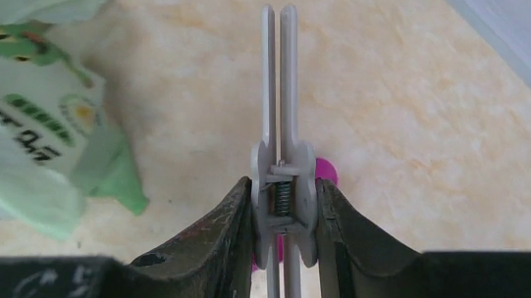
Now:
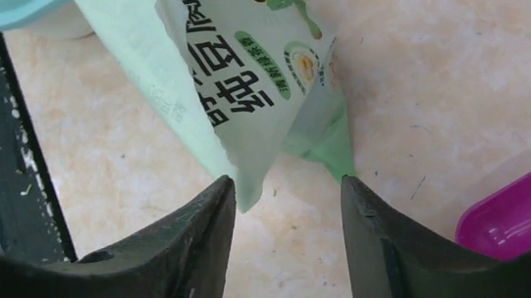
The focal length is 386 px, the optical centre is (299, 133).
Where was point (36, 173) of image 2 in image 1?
out of view
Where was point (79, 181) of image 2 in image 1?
out of view
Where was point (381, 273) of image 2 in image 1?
on the gripper
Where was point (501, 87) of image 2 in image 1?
[257, 103]
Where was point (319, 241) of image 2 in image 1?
hidden
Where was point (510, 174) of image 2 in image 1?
hidden
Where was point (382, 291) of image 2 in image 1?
on the gripper
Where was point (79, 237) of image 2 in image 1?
out of view
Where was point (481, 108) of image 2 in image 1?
[245, 124]
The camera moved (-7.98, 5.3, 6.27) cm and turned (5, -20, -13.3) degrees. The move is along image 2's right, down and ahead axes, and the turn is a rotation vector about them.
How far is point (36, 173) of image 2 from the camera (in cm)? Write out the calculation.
In image 1: out of view, so can't triangulate
Depth ≈ 41.6 cm
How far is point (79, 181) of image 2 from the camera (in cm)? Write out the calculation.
In image 1: out of view, so can't triangulate
Depth ≈ 40.7 cm
